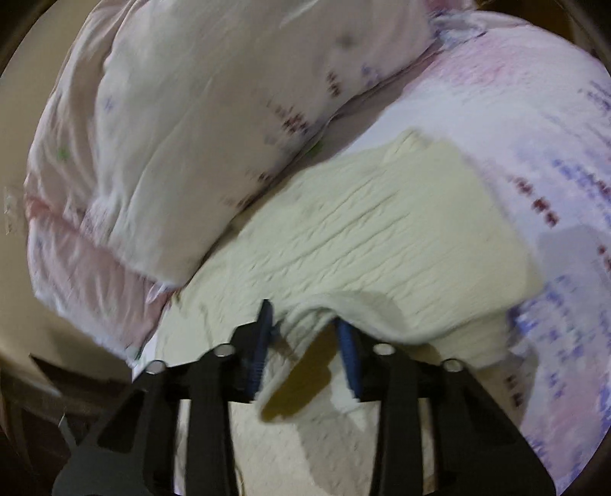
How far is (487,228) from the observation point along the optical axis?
82 mm

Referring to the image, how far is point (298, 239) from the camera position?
0.177 meters

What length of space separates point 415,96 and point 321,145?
0.380 feet

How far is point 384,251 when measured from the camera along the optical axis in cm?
12.0

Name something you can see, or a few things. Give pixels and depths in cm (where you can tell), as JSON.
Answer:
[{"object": "floral bedsheet", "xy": [554, 153]}, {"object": "cardigan", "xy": [382, 229], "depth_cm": 12.6}]

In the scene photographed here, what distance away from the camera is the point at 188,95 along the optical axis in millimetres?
136

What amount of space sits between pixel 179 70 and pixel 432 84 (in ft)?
0.738

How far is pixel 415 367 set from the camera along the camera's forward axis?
63mm

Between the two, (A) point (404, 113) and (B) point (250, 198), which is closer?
(A) point (404, 113)

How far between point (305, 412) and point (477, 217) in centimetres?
14.5

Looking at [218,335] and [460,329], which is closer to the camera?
[460,329]

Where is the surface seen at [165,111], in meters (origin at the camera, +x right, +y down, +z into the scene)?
(-0.111, -0.111, 0.141)

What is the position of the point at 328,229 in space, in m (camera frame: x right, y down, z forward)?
(0.016, -0.013, 0.157)

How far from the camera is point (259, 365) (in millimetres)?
79

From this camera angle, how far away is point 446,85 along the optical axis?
0.490 ft

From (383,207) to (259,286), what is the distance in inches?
4.57

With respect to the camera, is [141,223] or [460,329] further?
[141,223]

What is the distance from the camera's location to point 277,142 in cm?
19.8
